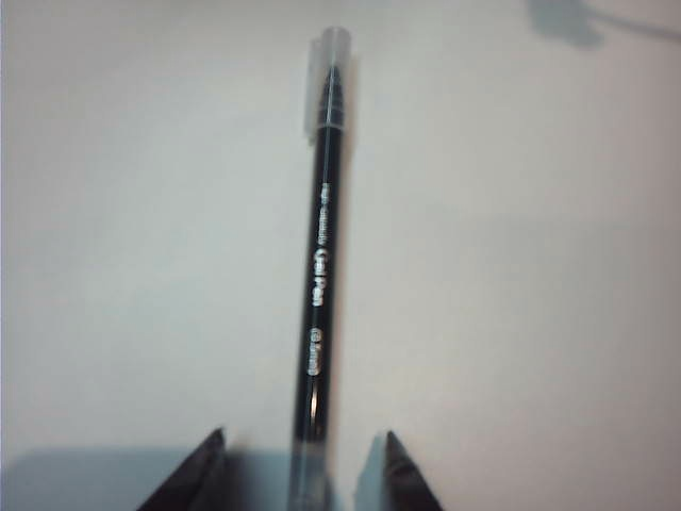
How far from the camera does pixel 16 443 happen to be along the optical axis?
0.107 m

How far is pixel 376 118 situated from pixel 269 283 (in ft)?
0.200

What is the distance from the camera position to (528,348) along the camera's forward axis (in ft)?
0.398

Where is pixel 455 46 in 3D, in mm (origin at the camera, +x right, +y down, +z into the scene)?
(35, -69, 160)

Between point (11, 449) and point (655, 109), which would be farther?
point (655, 109)

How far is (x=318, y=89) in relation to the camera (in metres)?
0.150

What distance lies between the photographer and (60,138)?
13.8 centimetres

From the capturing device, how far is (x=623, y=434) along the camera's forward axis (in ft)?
0.376

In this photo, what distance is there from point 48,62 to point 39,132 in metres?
0.027

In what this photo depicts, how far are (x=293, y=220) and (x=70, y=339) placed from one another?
6.1cm

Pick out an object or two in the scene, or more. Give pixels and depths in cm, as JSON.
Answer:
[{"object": "pen", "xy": [321, 257], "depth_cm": 12.3}]

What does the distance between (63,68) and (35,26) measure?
22mm

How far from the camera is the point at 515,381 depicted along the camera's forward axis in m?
0.118

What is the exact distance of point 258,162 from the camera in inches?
5.46

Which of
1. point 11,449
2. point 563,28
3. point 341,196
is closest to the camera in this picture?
point 11,449

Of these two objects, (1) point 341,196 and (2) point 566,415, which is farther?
(1) point 341,196

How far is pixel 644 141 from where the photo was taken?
0.488 ft

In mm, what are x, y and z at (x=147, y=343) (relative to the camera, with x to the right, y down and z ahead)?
(-49, 21, 117)
